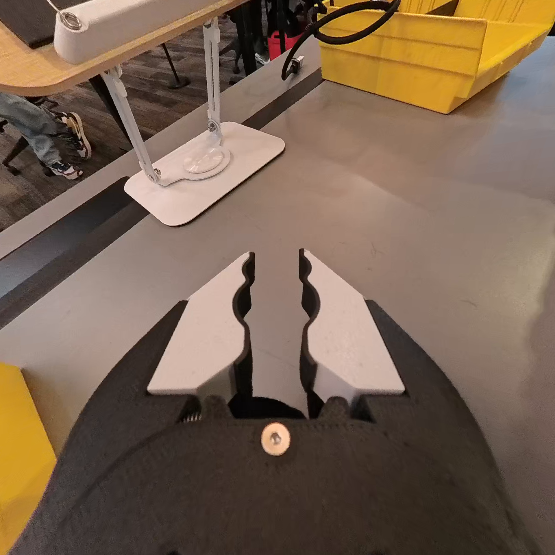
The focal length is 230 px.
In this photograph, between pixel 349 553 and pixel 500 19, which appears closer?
pixel 349 553

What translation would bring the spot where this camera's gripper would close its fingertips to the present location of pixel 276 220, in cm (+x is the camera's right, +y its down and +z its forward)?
(-0.1, -5.5, 13.4)

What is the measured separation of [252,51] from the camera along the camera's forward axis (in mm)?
1993

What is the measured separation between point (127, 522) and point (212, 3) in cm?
38.1

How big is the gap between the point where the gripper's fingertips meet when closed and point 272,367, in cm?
10.2

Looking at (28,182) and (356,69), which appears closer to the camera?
(356,69)

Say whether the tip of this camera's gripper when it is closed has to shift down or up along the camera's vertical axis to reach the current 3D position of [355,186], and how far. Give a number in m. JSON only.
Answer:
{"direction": "up", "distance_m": 0.102}

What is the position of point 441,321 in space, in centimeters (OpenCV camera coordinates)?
(14.0, 3.7, 19.8)

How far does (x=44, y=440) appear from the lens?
0.184 meters

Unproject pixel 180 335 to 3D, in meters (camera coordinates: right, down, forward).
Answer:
(-0.033, 0.020, 0.078)

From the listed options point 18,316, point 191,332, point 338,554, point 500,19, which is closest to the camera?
point 338,554

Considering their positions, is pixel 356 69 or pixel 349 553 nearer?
pixel 349 553

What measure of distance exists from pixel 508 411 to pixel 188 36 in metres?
5.199

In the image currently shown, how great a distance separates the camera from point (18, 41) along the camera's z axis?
163mm

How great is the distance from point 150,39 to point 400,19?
0.330m

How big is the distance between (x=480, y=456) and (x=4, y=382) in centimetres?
31.2

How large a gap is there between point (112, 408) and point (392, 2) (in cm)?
50.4

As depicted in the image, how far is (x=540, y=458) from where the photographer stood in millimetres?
146

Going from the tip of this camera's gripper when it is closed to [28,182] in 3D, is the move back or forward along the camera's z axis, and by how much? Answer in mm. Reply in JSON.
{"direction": "forward", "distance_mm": 1668}

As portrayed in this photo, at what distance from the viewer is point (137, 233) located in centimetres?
30.7

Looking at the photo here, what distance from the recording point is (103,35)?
0.582ft

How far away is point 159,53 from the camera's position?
3224 mm

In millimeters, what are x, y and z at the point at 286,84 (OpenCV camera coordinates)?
(18, -404, 488)

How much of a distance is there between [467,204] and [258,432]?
32.2cm

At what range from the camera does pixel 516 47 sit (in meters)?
0.326

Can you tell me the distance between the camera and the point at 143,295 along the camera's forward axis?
25.4 centimetres

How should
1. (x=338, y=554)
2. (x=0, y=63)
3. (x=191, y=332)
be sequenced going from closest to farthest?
(x=338, y=554), (x=191, y=332), (x=0, y=63)
